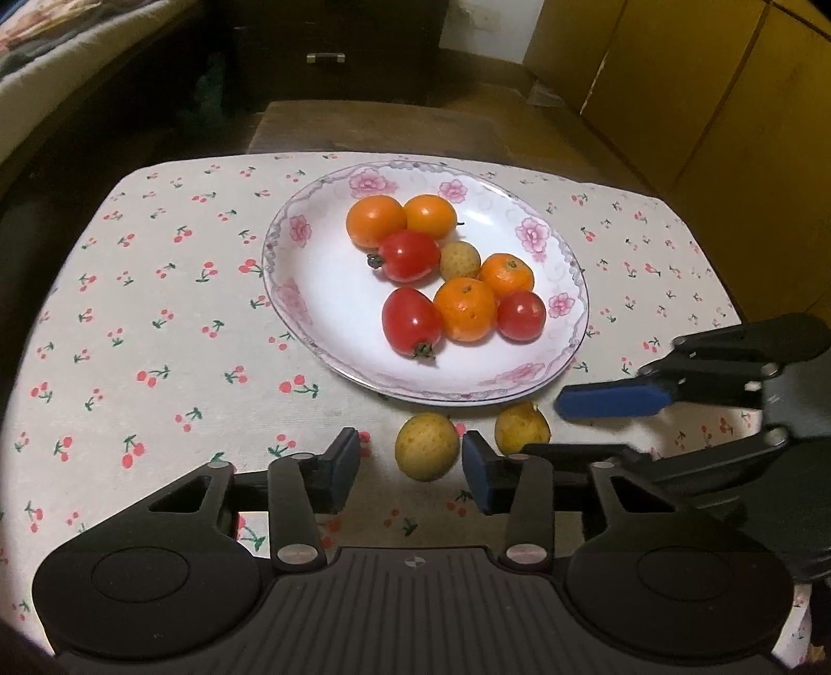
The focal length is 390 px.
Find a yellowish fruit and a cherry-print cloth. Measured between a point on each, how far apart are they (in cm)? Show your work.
Yellowish fruit: pixel (428, 439), depth ≈ 16.1 cm
Cherry-print cloth: pixel (162, 364), depth ≈ 17.5 cm
Offset across the image ≈ 14.3 cm
Depth offset = 17.5 − 16.1 = 1.4 cm
Total distance = √(offset across the image² + depth offset²) = √(14.3² + 1.4²) = 14.4 cm
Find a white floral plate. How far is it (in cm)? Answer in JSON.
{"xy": [321, 284], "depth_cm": 21.1}
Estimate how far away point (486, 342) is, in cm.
21.5
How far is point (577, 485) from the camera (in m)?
0.091
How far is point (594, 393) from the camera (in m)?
0.171
